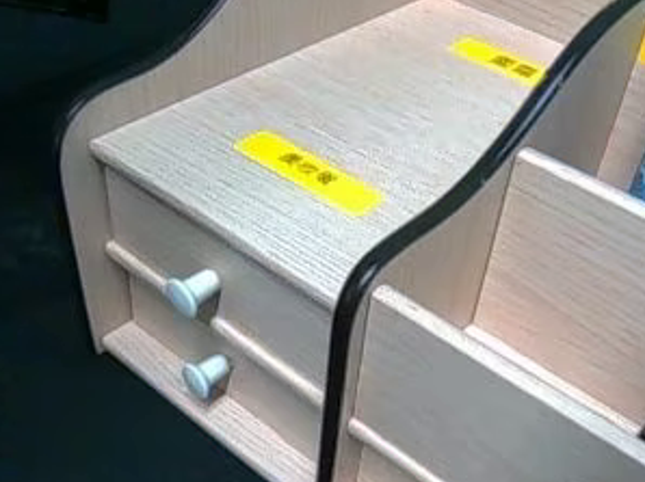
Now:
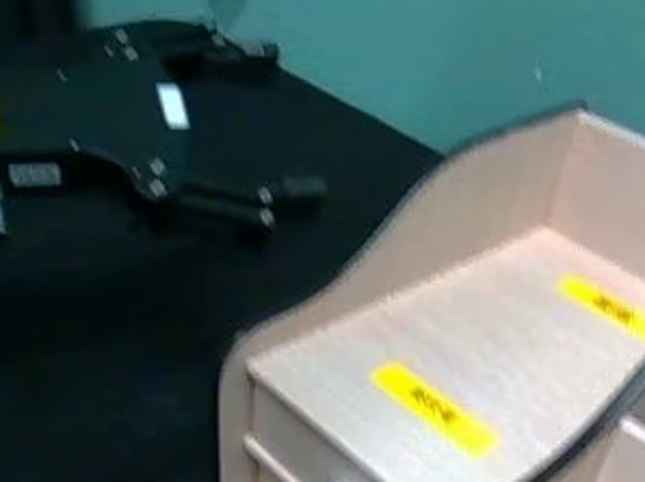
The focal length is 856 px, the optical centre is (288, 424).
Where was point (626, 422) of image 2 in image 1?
[523, 152]
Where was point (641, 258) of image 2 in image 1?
[541, 8]
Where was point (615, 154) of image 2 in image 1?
out of view
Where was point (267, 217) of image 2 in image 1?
out of view
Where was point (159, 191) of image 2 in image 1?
out of view
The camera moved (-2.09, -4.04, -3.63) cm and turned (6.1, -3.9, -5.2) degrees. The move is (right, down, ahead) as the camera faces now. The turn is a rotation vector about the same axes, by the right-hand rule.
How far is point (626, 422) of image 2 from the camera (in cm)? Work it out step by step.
Same point in image 1: (523, 152)
Lens distortion: small
Corrected for the turn = (523, 152) rotated by (-6.1, 3.9, 5.2) degrees = (599, 269)
Disparity in y = 269 - 422 = -153 px
Pixels from centre = 269 - 424 = -155 px
Depth = (focal length × move down - pixels from centre × move ahead) / disparity = (856 × (-4.04) - (-155) × (-3.63)) / (-153) = (-3458.24 - 562.65) / (-153) = -4020.89 / (-153) = 26.3 cm
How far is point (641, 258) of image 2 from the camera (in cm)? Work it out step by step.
Same point in image 1: (541, 8)
Lens distortion: small
Corrected for the turn = (541, 8) rotated by (-6.1, 3.9, 5.2) degrees = (625, 133)
Disparity in y = 133 - 258 = -125 px
Pixels from centre = 133 - 424 = -291 px
Depth = (focal length × move down - pixels from centre × move ahead) / disparity = (856 × (-4.04) - (-291) × (-3.63)) / (-125) = (-3458.24 - 1056.33) / (-125) = -4514.57 / (-125) = 36.1 cm
